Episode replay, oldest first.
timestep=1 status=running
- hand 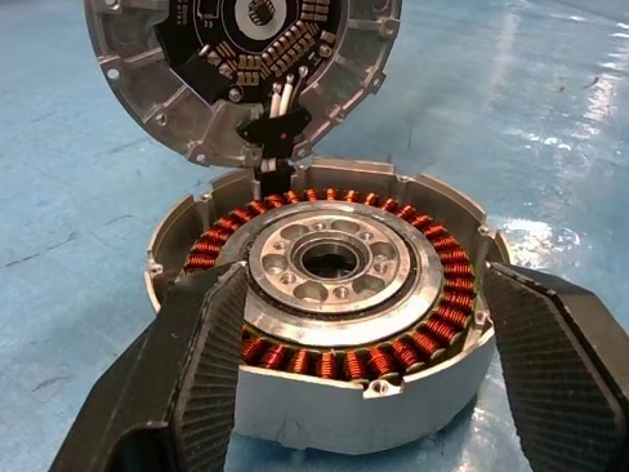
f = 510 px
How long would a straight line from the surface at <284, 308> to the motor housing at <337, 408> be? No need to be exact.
Around 30 millimetres, point to point.
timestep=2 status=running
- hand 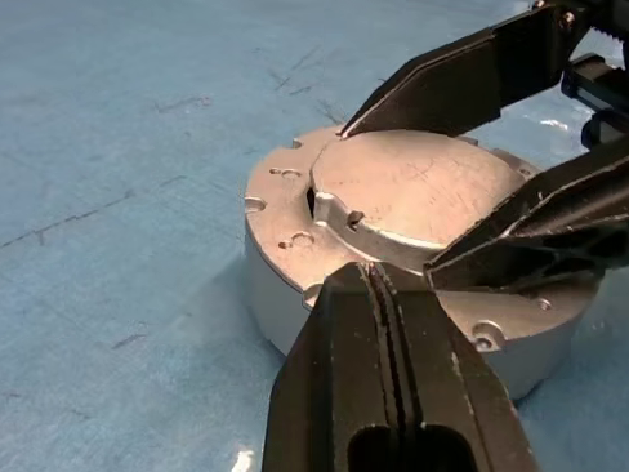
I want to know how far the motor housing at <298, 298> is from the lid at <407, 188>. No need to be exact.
41 millimetres or so.
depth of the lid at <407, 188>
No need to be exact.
It's roughly 128 millimetres from the lens.
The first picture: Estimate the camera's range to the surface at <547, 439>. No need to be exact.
Estimated at 76 millimetres.
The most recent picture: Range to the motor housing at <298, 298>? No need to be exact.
It's roughly 110 millimetres from the lens.
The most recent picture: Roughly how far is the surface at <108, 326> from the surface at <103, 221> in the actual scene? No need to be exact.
That's roughly 49 millimetres.
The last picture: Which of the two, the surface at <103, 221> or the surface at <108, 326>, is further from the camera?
That would be the surface at <103, 221>.
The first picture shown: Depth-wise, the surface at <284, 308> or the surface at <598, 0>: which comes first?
The surface at <284, 308>, it seems.
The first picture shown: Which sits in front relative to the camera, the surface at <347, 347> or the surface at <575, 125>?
It's the surface at <347, 347>.
